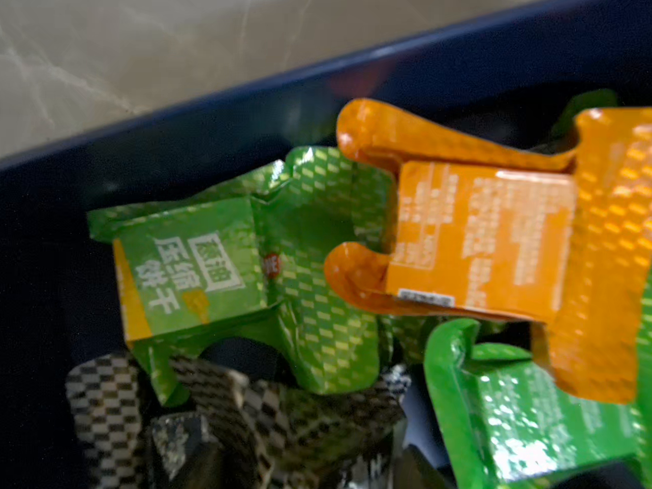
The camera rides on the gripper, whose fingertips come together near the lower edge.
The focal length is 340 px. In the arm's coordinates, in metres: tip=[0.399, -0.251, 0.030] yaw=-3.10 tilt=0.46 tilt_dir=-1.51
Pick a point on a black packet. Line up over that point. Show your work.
Black packet: pixel (285, 428)
Going straight down, the gripper lands at: (300, 463)
Error right in the picture ~ -0.003 m
Error up in the picture ~ 0.015 m
Picture right, in the arm's axes = (cos(yaw), sin(yaw)) = (cos(-3.10), sin(-3.10)) = (-0.999, -0.042)
Picture up, in the arm's axes = (-sin(yaw), cos(yaw)) = (0.042, -0.999)
Move = error right * picture right + error up * picture up = -0.003 * (-0.999, -0.042) + 0.015 * (0.042, -0.999) = (0.004, -0.015) m
Target = tip + move = (0.399, -0.251) + (0.004, -0.015) = (0.403, -0.266) m
Length of the move = sqrt(0.004**2 + (-0.015)**2) = 0.016 m
Already lined up (within 0.02 m)? 0.016 < 0.02, so yes
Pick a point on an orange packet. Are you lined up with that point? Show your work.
Orange packet: pixel (497, 228)
Going straight down, the gripper lands at: (300, 463)
Error right in the picture ~ 0.047 m
Error up in the picture ~ 0.059 m
Picture right, in the arm's axes = (cos(yaw), sin(yaw)) = (cos(-3.10), sin(-3.10)) = (-0.999, -0.042)
Picture up, in the arm's axes = (-sin(yaw), cos(yaw)) = (0.042, -0.999)
Move = error right * picture right + error up * picture up = 0.047 * (-0.999, -0.042) + 0.059 * (0.042, -0.999) = (-0.044, -0.061) m
Target = tip + move = (0.399, -0.251) + (-0.044, -0.061) = (0.355, -0.312) m
Length of the move = sqrt((-0.044)**2 + (-0.061)**2) = 0.075 m
Lined up (within 0.02 m)? 0.075 >= 0.02, so no
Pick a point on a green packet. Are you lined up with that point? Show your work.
Green packet: pixel (191, 271)
Going straight down, the gripper lands at: (300, 463)
Error right in the picture ~ -0.030 m
Error up in the picture ~ 0.050 m
Picture right, in the arm's axes = (cos(yaw), sin(yaw)) = (cos(-3.10), sin(-3.10)) = (-0.999, -0.042)
Picture up, in the arm's axes = (-sin(yaw), cos(yaw)) = (0.042, -0.999)
Move = error right * picture right + error up * picture up = -0.030 * (-0.999, -0.042) + 0.050 * (0.042, -0.999) = (0.032, -0.049) m
Target = tip + move = (0.399, -0.251) + (0.032, -0.049) = (0.431, -0.300) m
Length of the move = sqrt(0.032**2 + (-0.049)**2) = 0.059 m
Lined up (within 0.02 m)? 0.059 >= 0.02, so no
